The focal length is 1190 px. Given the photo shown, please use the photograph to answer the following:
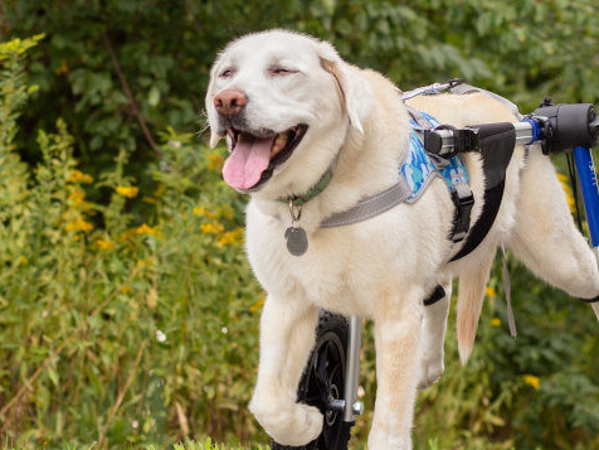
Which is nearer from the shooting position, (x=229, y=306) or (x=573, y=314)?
(x=229, y=306)

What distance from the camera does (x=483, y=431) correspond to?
329 inches

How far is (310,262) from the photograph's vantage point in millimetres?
3821

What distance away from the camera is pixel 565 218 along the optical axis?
4837mm

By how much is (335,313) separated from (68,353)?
6.07ft

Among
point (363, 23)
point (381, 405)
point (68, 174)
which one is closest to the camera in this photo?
point (381, 405)

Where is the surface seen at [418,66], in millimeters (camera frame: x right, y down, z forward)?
(814, -1085, 8124)

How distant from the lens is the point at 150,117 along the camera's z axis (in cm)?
775

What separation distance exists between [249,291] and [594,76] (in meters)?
3.47

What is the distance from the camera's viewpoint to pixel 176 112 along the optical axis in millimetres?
7668

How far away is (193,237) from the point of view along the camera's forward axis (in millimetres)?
5844

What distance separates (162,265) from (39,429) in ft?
3.19

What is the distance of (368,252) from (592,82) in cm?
494

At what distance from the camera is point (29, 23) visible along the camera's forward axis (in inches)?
304

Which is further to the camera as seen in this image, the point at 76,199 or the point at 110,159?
the point at 110,159

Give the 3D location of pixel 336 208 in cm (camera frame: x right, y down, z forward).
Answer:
(12, -5, 377)

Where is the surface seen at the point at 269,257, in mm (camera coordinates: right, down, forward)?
(-97, 108, 3917)

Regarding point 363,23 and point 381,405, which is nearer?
point 381,405

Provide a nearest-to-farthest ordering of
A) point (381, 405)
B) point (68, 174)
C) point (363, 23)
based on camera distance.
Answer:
point (381, 405) < point (68, 174) < point (363, 23)

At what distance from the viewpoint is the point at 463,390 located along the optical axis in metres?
7.63

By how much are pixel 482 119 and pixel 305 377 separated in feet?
4.34

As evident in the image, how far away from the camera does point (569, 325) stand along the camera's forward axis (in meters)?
8.85

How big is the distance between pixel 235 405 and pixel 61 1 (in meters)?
3.22
